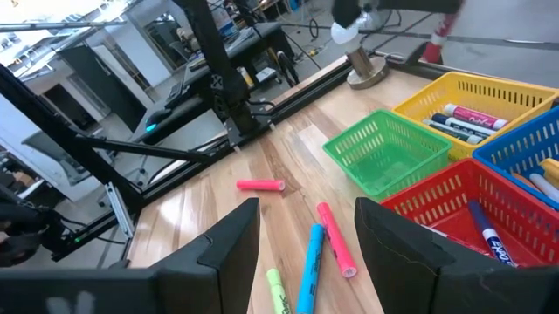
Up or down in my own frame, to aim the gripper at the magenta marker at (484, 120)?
Down
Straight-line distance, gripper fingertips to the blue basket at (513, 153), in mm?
About 300 millimetres
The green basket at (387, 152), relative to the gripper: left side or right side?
Right
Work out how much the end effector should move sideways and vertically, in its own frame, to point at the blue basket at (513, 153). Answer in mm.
234 millimetres to the right; 44 millimetres down
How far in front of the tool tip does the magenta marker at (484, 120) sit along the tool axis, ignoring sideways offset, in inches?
About 10.6 inches
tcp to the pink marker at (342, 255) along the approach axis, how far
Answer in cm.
About 17.0 centimetres
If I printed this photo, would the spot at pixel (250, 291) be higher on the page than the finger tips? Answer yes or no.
No
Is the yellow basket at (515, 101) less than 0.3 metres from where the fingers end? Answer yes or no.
No
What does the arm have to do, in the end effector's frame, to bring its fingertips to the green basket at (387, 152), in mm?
158 millimetres to the right; 93 millimetres down; 327 millimetres forward
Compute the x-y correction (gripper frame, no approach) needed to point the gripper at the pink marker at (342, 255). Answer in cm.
6.1 centimetres to the right; 16.5 centimetres down
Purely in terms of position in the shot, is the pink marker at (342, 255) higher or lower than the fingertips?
Lower
